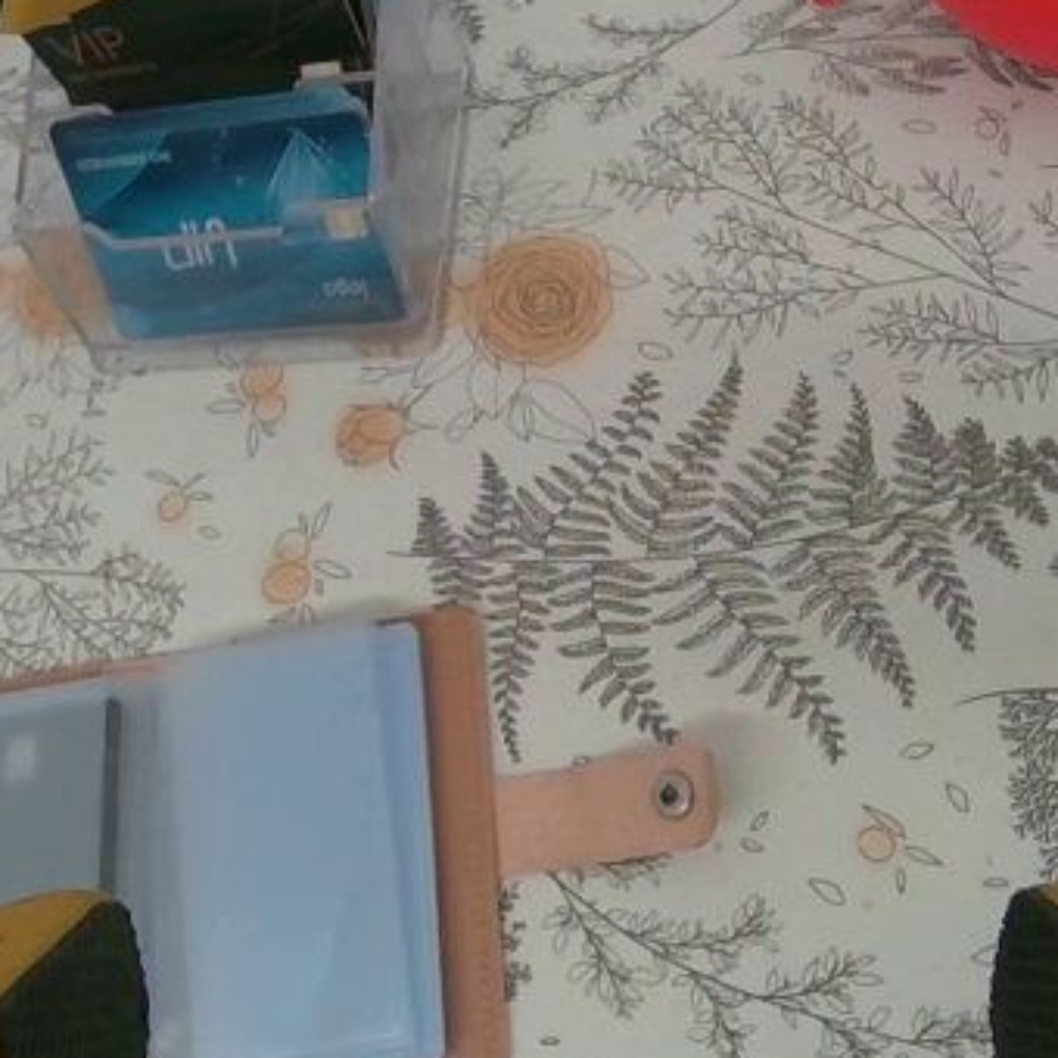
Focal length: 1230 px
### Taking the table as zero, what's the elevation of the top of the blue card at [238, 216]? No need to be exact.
approx. 5 cm

